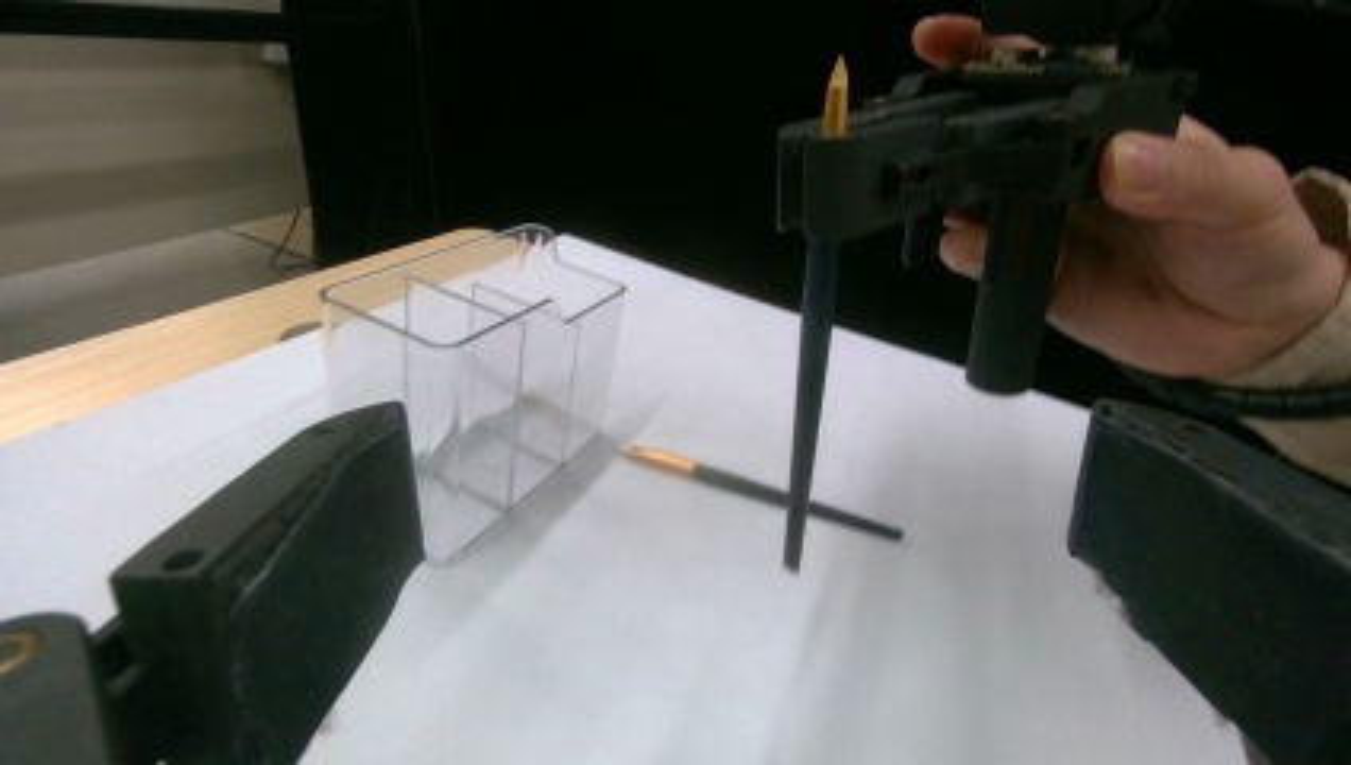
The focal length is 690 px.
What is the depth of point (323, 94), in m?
1.147
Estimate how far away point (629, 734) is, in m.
0.229
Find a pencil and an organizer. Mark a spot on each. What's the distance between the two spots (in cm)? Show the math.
Pencil: pixel (657, 457), depth ≈ 35.6 cm
Organizer: pixel (454, 361), depth ≈ 23.0 cm
Offset in the image plane ≈ 7.9 cm
Depth offset = 35.6 - 23.0 = 12.6 cm
Total distance = √(offset in the image plane² + depth offset²) = √(7.9² + 12.6²) = 14.9 cm
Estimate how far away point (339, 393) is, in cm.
25.8
